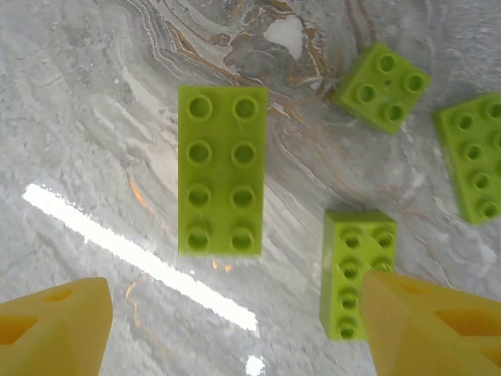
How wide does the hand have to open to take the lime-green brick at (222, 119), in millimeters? 30 mm
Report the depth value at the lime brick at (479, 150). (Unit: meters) 0.178 m
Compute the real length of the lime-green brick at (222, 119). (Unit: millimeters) 61 mm
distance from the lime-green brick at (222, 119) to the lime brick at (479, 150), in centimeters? 13.7 cm
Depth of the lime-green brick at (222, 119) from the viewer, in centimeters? 12.8 cm
